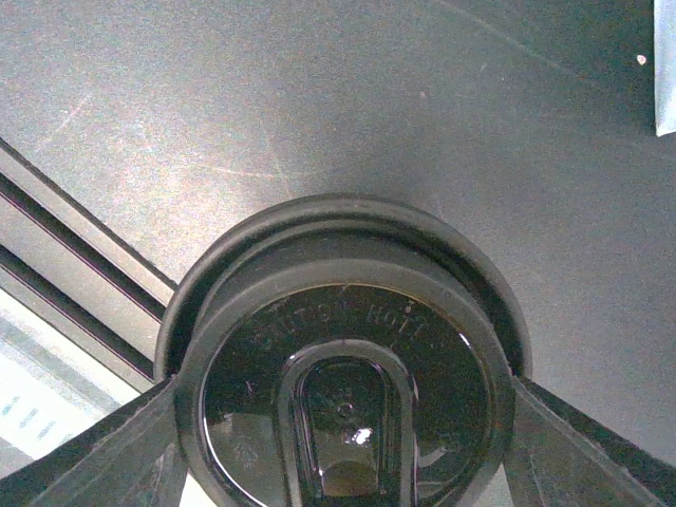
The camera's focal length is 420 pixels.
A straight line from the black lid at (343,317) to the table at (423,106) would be 5 inches long.
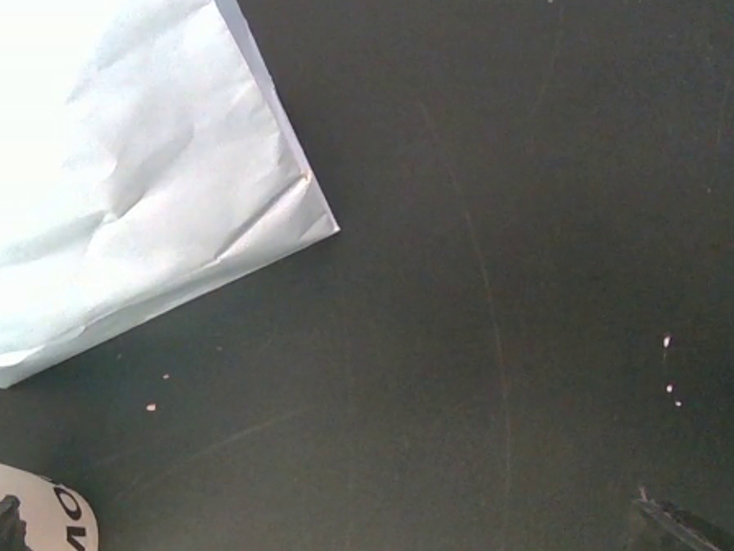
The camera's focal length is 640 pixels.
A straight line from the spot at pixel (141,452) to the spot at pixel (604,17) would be 13 inches long.
